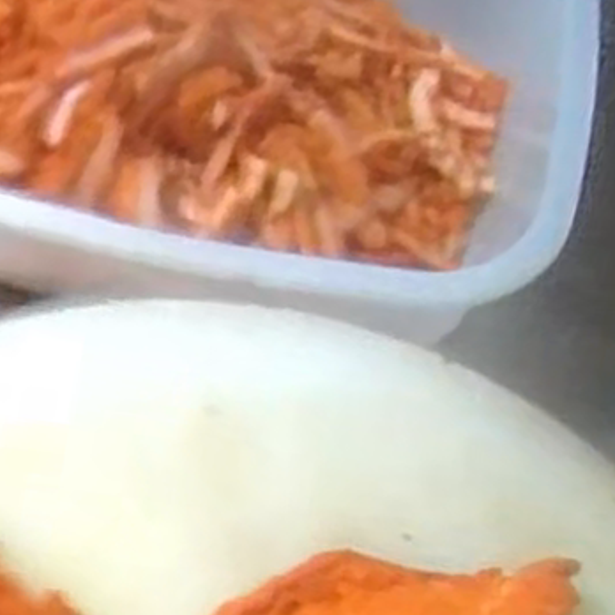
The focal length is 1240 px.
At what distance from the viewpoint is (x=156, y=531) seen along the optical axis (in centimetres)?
42.2

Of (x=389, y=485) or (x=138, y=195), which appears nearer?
(x=389, y=485)

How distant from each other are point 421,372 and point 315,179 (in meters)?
0.152

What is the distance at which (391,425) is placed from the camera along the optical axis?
0.454 metres

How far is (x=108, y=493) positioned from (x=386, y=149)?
0.248 m

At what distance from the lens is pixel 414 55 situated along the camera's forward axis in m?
0.672

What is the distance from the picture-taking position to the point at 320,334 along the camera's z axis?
0.470 m

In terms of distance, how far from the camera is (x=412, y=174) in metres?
0.615

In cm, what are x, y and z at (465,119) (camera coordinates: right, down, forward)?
(7.9, -9.5, 65.8)

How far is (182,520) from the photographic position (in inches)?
16.73

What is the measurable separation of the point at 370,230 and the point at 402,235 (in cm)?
2.0

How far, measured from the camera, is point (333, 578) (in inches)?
15.98

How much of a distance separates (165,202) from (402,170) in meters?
0.116

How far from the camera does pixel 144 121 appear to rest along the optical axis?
55.3 centimetres

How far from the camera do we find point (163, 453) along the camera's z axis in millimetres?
435

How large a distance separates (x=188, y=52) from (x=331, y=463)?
0.219 metres

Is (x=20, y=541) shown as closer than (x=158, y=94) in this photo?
Yes

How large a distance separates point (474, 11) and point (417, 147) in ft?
0.320

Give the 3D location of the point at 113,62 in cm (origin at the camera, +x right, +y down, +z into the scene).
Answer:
(-8.4, -10.5, 54.7)

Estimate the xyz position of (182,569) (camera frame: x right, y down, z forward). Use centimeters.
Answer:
(-4.2, 9.0, 41.8)
